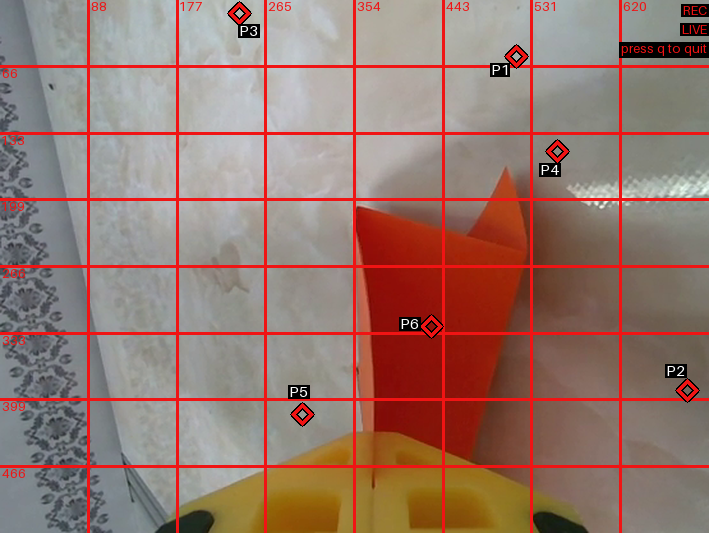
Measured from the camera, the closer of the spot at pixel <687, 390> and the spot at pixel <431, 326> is the spot at pixel <687, 390>.
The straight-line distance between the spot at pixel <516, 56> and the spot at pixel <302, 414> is 178 mm.
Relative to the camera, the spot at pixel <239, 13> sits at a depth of 208 mm.
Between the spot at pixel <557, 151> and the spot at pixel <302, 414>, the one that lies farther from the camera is the spot at pixel <302, 414>.
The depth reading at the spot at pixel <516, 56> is 112 mm.
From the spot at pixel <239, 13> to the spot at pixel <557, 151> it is 157 mm.
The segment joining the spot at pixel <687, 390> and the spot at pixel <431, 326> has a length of 53 mm.
